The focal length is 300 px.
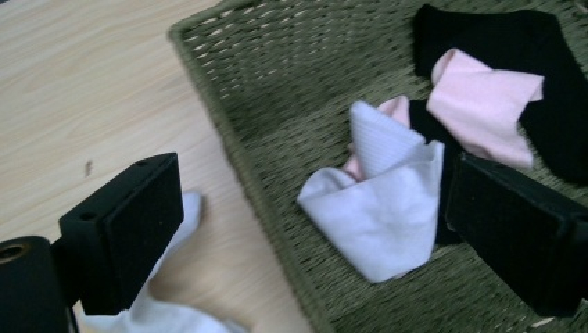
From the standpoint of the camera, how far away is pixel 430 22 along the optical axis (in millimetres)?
290

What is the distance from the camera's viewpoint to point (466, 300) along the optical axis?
0.247 metres

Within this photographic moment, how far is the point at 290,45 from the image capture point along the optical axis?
0.812 ft

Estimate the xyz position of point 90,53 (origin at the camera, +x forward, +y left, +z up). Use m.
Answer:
(0.310, 0.210, 0.117)

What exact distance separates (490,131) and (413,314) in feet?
0.541

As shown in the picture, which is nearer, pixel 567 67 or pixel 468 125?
pixel 468 125

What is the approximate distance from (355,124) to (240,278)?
0.163 m

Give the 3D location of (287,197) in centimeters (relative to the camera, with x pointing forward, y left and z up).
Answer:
(26.8, 0.4, -2.8)

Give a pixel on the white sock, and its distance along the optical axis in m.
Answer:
(382,201), 0.231 m

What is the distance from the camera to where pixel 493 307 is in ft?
0.806

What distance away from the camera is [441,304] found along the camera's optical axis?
247 mm

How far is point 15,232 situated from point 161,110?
0.167 m

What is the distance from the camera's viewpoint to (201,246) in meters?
0.264

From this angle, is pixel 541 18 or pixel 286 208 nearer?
pixel 286 208

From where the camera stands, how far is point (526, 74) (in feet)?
0.887

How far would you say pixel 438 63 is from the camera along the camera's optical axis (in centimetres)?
28.3

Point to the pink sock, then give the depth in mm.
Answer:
[486, 104], 268 mm

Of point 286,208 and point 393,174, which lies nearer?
point 393,174

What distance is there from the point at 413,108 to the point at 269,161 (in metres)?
0.139
